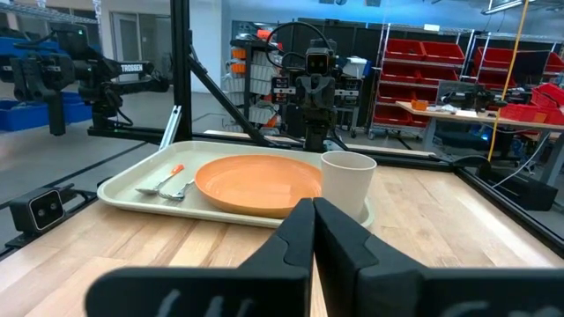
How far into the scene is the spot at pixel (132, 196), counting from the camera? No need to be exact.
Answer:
47 centimeters
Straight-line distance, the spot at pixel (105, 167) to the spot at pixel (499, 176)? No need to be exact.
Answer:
339 centimeters
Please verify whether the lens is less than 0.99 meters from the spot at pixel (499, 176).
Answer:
no
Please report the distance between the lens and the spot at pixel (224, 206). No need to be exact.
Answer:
42 centimeters
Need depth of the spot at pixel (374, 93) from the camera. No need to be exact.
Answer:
359 centimeters
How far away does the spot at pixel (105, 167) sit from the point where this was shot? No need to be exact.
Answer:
254 centimeters
